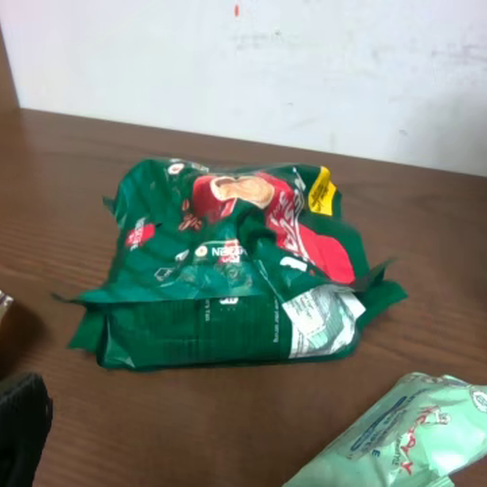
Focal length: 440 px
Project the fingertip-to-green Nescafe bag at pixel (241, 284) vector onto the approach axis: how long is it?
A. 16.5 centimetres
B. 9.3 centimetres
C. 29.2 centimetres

A

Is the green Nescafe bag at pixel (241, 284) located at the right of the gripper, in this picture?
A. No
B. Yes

A

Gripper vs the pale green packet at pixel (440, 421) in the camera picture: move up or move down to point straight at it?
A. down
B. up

A

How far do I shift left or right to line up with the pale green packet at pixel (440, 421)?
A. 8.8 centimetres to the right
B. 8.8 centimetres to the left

A

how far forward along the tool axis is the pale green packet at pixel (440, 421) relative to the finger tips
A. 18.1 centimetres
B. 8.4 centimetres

B

